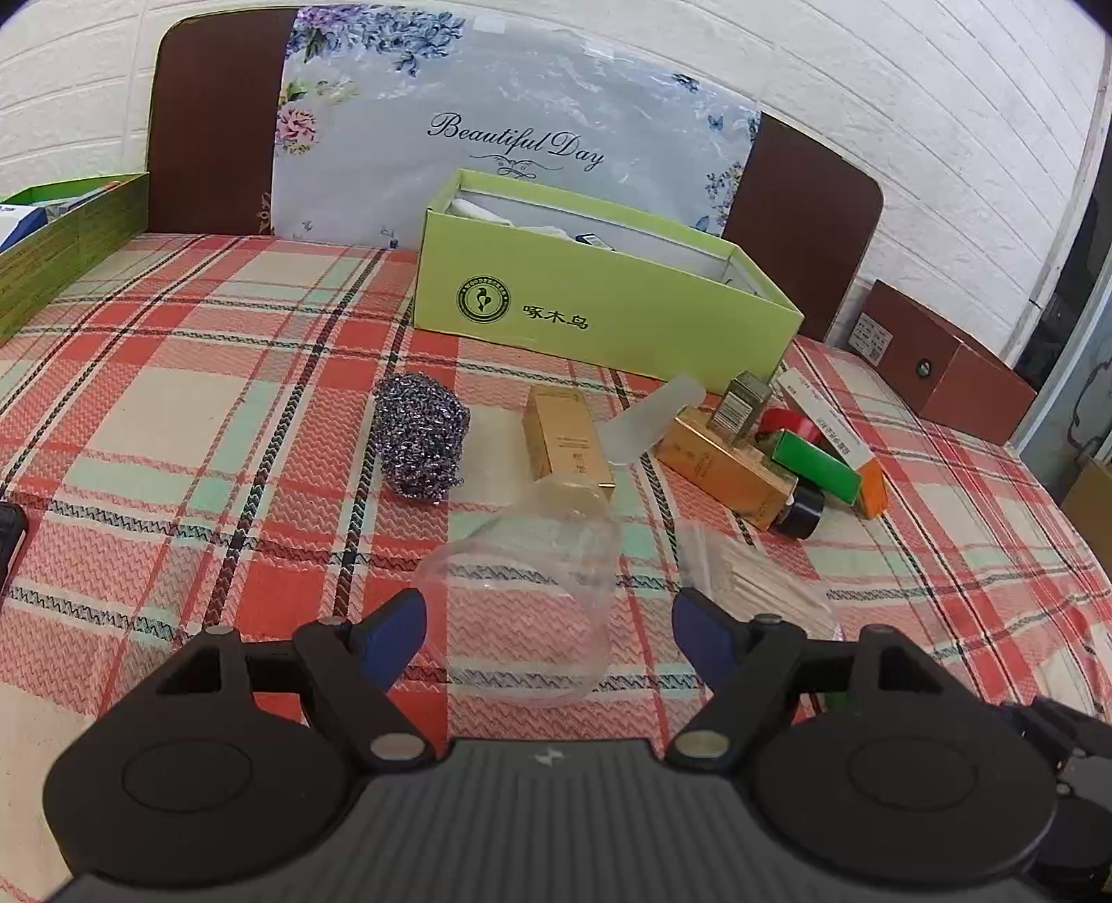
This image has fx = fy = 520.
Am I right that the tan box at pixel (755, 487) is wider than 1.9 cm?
yes
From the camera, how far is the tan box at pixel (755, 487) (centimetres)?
approx. 27.3 cm
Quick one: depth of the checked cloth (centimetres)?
approx. 20.8 cm
